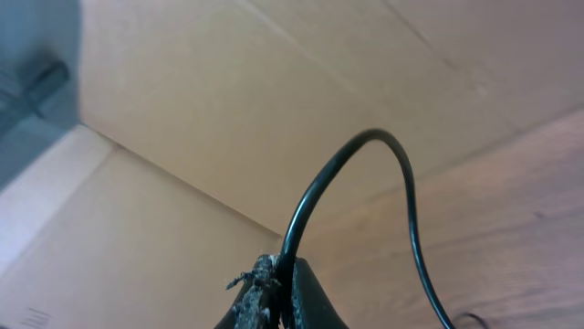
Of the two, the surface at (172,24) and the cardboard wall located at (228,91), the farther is the cardboard wall located at (228,91).
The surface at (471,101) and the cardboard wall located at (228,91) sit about 45.4 centimeters from each other.
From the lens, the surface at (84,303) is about 80.2 centimeters away.
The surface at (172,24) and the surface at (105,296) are 76.1 centimeters apart.
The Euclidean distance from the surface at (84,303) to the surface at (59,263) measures 13.1 centimeters.
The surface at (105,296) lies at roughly 83.1 centimeters from the camera.
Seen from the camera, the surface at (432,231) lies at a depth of 55.1 centimeters.
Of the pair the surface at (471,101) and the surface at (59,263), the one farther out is the surface at (59,263).
